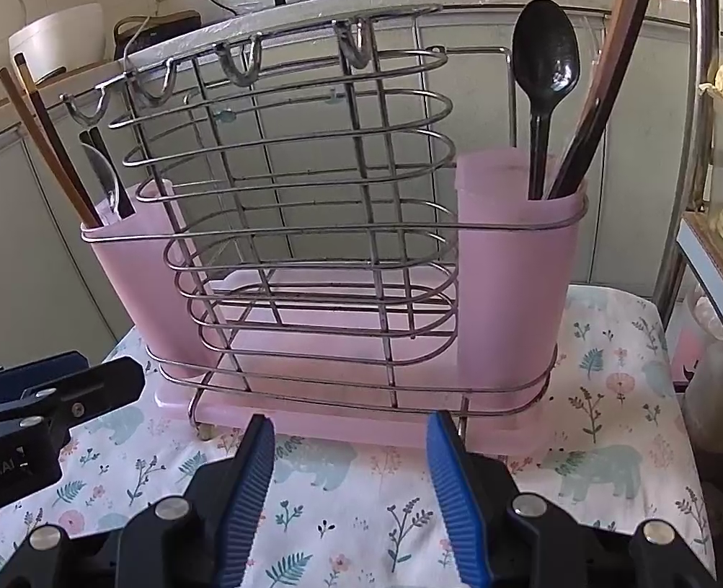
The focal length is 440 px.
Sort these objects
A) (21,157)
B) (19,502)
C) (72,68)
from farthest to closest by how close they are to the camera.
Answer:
(72,68) > (21,157) > (19,502)

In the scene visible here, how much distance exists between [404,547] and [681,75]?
0.986 metres

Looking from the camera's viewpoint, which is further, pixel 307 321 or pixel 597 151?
pixel 597 151

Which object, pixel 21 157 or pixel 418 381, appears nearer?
pixel 418 381

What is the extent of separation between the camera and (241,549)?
78mm

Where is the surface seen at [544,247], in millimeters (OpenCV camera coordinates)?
(86, -22, 196)

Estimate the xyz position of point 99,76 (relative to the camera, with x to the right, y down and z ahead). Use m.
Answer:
(-0.639, -0.544, 0.866)

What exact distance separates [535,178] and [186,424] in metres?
0.285

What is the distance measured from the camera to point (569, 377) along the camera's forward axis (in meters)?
0.288

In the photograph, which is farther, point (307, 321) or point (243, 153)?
point (243, 153)

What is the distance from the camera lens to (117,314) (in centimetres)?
103.0

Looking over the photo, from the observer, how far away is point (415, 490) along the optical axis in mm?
244

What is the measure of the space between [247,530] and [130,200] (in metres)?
0.222

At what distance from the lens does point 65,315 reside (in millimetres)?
858

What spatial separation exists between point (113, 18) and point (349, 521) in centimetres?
194.3

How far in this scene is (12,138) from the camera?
66.3cm

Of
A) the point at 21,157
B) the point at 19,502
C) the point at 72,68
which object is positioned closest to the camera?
the point at 19,502

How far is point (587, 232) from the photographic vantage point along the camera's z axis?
0.944 metres

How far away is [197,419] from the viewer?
0.292m

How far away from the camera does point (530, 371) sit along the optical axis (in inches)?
9.97

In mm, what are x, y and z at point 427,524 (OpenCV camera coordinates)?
(38, 128, 223)

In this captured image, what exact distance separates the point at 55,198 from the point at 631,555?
107.3 cm

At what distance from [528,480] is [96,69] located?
1177 mm
